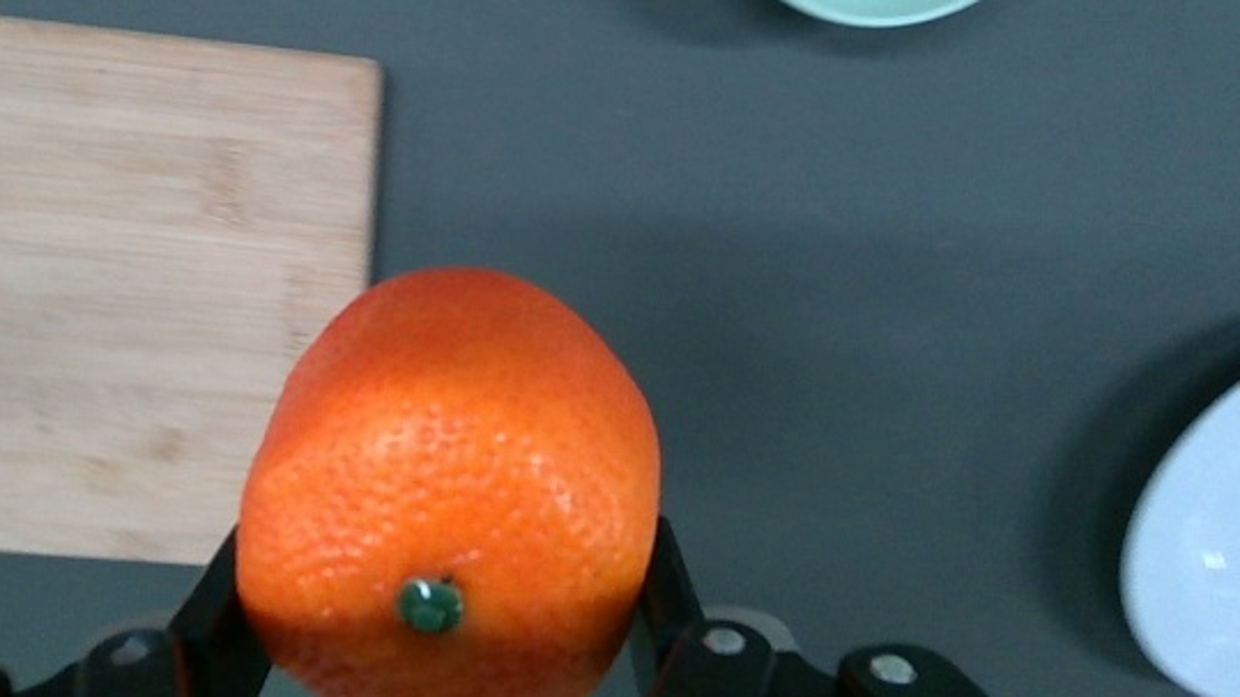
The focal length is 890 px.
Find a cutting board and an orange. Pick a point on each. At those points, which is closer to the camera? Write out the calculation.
Cutting board: at (60, 244), depth ≈ 36.2 cm
Orange: at (449, 509), depth ≈ 11.4 cm
Comparison: 11.4 < 36.2
Closer: orange
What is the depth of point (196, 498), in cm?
40.4
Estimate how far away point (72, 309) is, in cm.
37.1
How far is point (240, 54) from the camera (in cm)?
34.1
